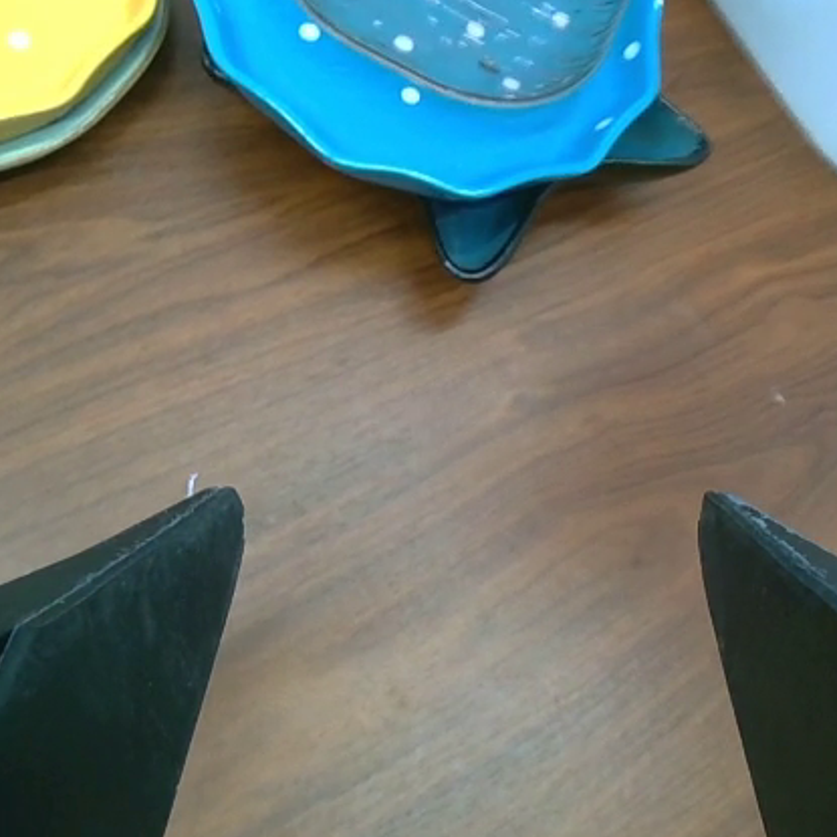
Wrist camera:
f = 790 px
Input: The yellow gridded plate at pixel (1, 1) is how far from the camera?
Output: 29.3 centimeters from the camera.
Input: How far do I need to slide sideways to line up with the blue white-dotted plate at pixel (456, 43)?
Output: From here, 1.3 centimeters to the left.
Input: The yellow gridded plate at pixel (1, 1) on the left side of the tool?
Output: yes
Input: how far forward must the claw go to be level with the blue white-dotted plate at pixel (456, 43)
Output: Roughly 23.4 centimeters ahead of the tips.
